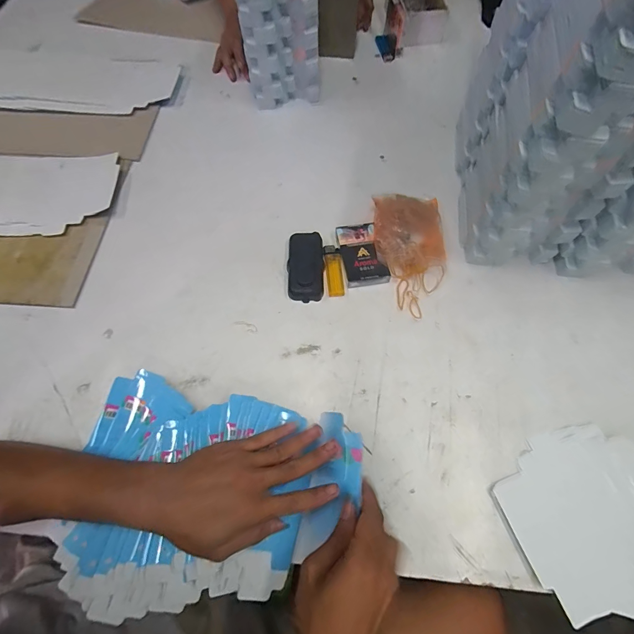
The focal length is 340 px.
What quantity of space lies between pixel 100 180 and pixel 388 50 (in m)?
0.619

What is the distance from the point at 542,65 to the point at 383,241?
9.48 inches

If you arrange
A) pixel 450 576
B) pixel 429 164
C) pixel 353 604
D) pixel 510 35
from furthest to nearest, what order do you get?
pixel 429 164 → pixel 510 35 → pixel 450 576 → pixel 353 604

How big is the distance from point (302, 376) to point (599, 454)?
354 millimetres

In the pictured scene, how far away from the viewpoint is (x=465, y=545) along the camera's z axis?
35.4 cm

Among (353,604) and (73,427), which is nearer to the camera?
(353,604)

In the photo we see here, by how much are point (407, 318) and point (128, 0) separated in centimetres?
87.0

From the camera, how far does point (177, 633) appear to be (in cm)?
38.4

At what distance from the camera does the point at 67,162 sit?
0.574 metres

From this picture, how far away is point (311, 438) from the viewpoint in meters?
0.343

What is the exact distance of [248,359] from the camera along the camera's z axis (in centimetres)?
44.8

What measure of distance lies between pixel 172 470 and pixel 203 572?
10.3 cm

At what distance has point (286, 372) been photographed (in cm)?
43.8

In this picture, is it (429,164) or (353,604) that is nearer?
(353,604)

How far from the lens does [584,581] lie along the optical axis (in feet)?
1.117

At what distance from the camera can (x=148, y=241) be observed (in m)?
0.523

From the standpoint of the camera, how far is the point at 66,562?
0.330 m

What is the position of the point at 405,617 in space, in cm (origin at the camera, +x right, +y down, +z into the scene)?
(10.5, 35.6, 40.2)

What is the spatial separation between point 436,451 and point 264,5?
2.172 ft

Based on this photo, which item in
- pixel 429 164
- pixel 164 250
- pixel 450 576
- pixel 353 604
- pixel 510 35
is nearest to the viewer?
pixel 353 604

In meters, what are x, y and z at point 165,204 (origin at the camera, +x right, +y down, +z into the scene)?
(-0.246, -0.183, 0.554)

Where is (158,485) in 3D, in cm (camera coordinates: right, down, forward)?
(-14.5, 15.5, 31.3)

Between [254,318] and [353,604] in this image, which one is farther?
[254,318]
